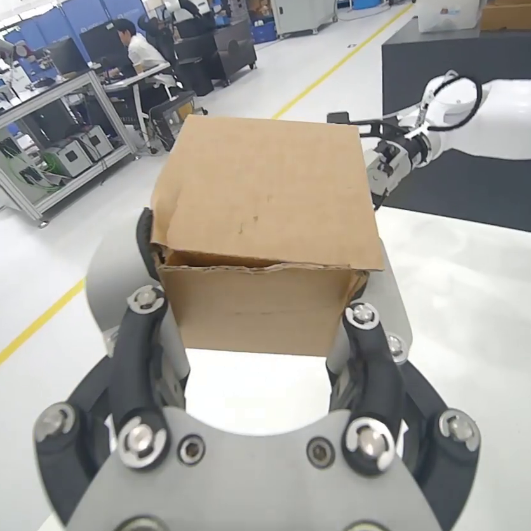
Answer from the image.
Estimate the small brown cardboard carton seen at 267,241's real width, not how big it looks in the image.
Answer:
About 7.4 centimeters.
